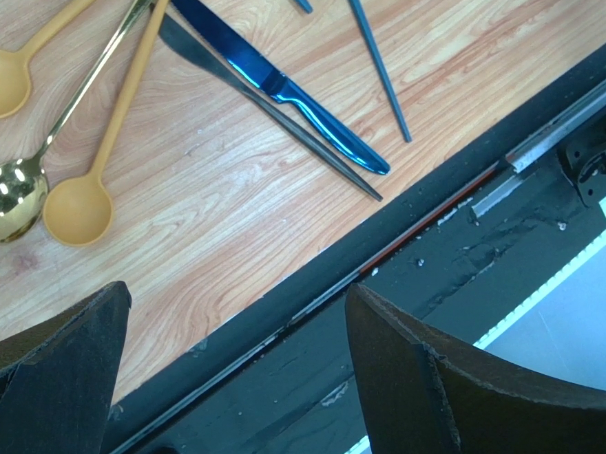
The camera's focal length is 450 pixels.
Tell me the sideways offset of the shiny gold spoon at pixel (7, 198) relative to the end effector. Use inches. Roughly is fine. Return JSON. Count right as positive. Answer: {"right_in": -5}
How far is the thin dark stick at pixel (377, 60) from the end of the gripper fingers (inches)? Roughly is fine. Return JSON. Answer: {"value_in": 10}
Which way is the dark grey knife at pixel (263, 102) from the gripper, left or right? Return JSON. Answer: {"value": "right"}
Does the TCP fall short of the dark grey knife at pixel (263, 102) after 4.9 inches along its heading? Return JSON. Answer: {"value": true}
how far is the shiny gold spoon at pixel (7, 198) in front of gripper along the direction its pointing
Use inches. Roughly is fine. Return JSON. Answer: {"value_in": 4}
